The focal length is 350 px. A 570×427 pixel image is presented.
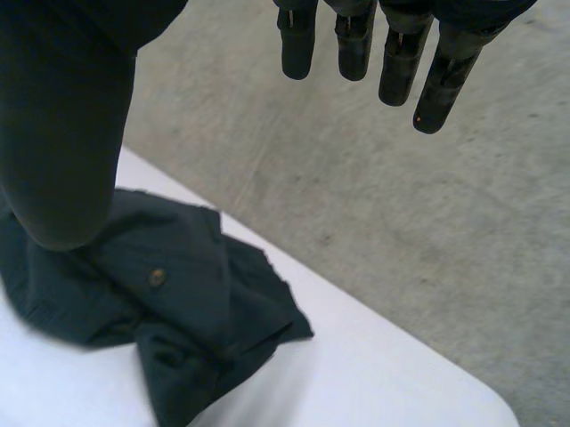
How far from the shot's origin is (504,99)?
0.579 m

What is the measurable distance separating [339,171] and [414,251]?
20.9 centimetres

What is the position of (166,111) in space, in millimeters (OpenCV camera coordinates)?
(-266, -228, 805)

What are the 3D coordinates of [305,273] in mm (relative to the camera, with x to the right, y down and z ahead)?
(47, 127, 708)

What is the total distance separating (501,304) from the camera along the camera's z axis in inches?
24.65

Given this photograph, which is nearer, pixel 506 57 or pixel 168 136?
pixel 506 57

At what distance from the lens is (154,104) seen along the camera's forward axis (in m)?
0.813

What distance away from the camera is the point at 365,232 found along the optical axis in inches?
27.21

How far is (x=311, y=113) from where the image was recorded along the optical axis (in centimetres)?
69.3

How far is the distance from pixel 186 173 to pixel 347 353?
521mm

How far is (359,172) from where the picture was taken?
2.224 feet

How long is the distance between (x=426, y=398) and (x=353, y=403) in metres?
0.159

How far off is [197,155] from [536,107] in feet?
2.129

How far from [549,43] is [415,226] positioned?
357mm

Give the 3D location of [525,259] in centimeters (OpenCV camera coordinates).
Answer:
(42.3, 8.4, 60.2)

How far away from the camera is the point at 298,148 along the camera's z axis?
2.335 ft

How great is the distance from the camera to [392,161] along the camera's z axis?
0.654 m

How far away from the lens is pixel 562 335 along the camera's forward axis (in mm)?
600

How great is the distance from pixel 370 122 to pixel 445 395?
0.488m

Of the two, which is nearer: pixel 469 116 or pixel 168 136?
pixel 469 116
